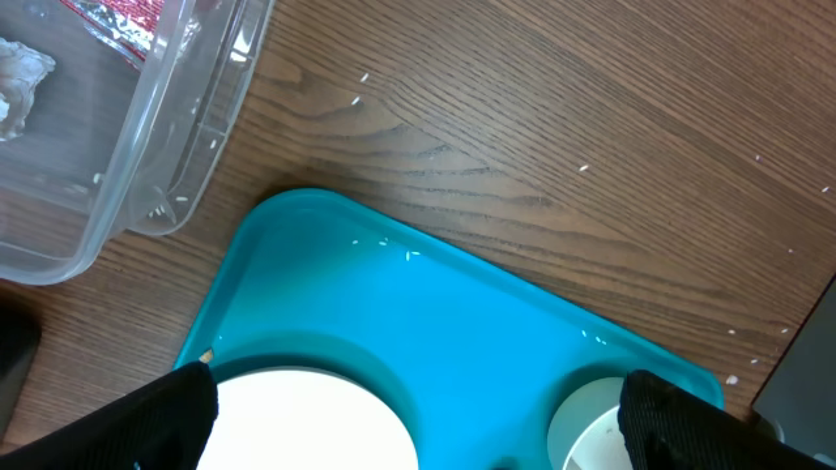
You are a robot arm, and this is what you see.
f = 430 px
Prompt: Along the direction of approach, how far does the tissue lie ahead of the tips?
Response: around 16.5 cm

Prompt: Is the teal tray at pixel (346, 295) right of the gripper or left of it?
Response: left

Prompt: What's the depth of the pale disc in this frame?
Response: around 29.2 cm

Prompt: For the pale disc, what's the left/right correction for the gripper?
Response: left by 8.0 cm

Prompt: distance left right from fingers to the tissue?
Response: left by 20.3 cm

